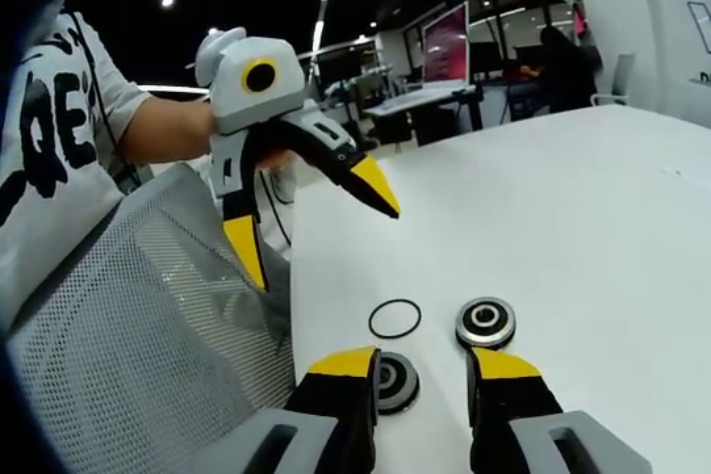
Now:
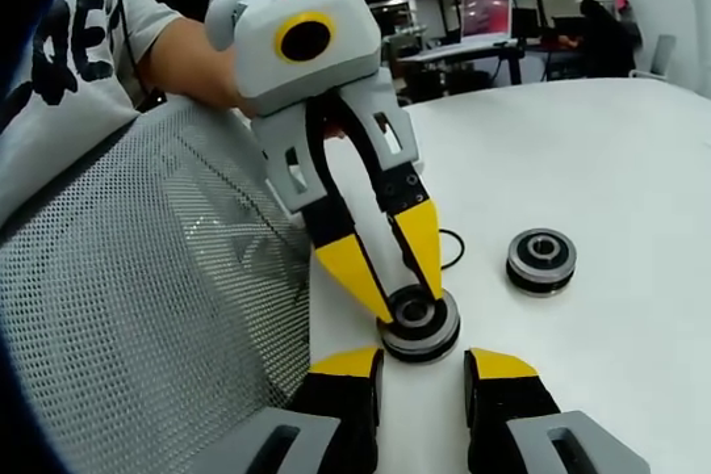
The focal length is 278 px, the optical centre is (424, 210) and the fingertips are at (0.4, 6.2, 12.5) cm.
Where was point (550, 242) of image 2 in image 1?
[490, 310]
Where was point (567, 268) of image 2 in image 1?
[507, 330]
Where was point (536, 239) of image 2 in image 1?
[479, 309]
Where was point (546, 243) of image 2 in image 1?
[487, 311]
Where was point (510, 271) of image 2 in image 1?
[458, 338]
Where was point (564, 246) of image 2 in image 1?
[503, 312]
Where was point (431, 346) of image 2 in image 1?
[396, 401]
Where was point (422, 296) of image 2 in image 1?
[386, 361]
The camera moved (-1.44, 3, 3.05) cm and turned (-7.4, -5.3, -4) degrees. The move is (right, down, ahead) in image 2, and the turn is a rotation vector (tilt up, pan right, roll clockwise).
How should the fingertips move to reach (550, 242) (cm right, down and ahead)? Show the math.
Match in image 1: (490, 310)
Lens distortion: too large to triangulate
Estimated depth ~ 15.1 cm
Right of the camera ~ 7.4 cm
Down from the camera ~ 1.8 cm
Offset = (right, down, depth) - fingertips = (7.4, 1.8, 15.1) - (0.4, 6.2, 12.5) = (7.0, -4.4, 2.6) cm
If I closed now, would that point be between the fingertips? no
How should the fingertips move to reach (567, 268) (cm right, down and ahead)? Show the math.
Match in image 1: (507, 330)
Lens distortion: too large to triangulate
Estimated depth ~ 13.6 cm
Right of the camera ~ 7.8 cm
Down from the camera ~ 3.2 cm
Offset = (right, down, depth) - fingertips = (7.8, 3.2, 13.6) - (0.4, 6.2, 12.5) = (7.4, -3.0, 1.1) cm
If I closed now, would that point be between the fingertips? no
